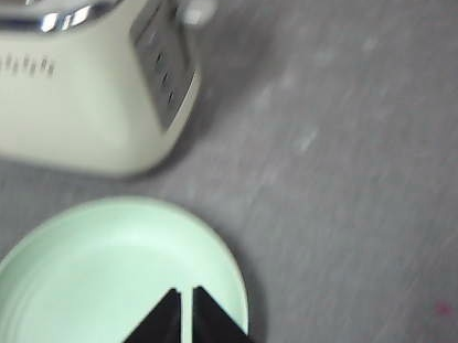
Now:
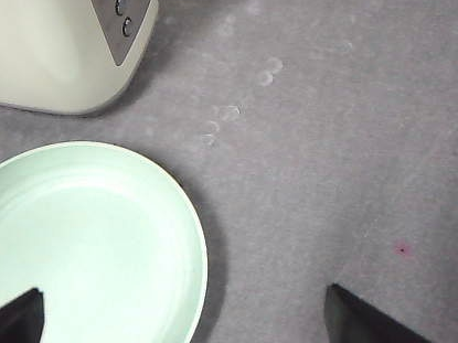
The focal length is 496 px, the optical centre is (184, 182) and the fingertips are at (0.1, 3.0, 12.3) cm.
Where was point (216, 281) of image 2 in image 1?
[257, 335]
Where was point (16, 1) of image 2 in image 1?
[77, 82]
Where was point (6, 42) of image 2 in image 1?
[65, 114]
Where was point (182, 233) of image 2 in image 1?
[223, 287]
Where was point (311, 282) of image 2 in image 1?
[352, 341]
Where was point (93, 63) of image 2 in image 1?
[141, 131]
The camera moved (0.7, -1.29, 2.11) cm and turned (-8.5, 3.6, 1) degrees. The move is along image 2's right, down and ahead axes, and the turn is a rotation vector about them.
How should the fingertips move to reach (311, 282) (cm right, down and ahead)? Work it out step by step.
Match in image 1: (352, 341)
Lens distortion: small
Without the rotation = (352, 341) rotated by (8.5, -3.6, -1) degrees = (315, 258)
Shift in y = 258 - 282 = -24 px
Pixels from centre = 258 - 182 = 76 px
Depth = (focal length × move down - pixels from centre × move ahead) / shift = (496 × (-1.29) - 76 × 2.11) / (-24) = (-639.84 - 160.36) / (-24) = -800.2 / (-24) = 33.3 cm
Right of the camera = (x - centre x) × depth / focal length = (311 - 184) × 33.3 / 496 = 8.5 cm
Down from the camera = (y - centre y) × depth / focal length = (282 - 182) × 33.3 / 496 = 6.7 cm
From the fingertips = (right, down, depth) - fingertips = (8.5, 6.7, 33.3) - (0.1, 3.0, 12.3) = (8.4, 3.7, 21.0) cm
Between the fingers? no
